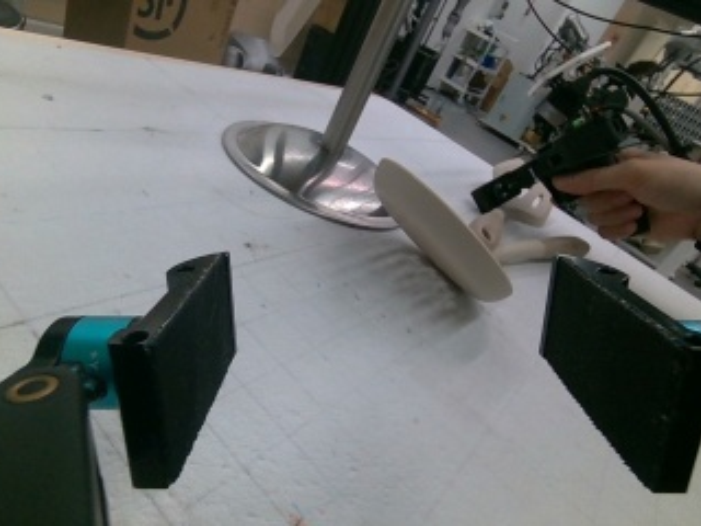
Report the depth value at point (121, 360). Round it. Use a full sentence.
From where the picture was taken, point (121, 360) is about 6 centimeters away.
How distant is point (196, 481) from point (331, 360)? Round it. Use a full sentence.
A string stretched from point (331, 360) to point (196, 481) would measure 8 centimeters.
If you measured straight from point (312, 277) to point (445, 143) with a ruler, what would you get? Round it. Use a full sentence.
From point (312, 277) to point (445, 143) it is 45 centimeters.
What distance is point (312, 277) from the camera at? Round it. Use a full sentence.
In this image, the depth of point (312, 277) is roughly 24 centimeters.
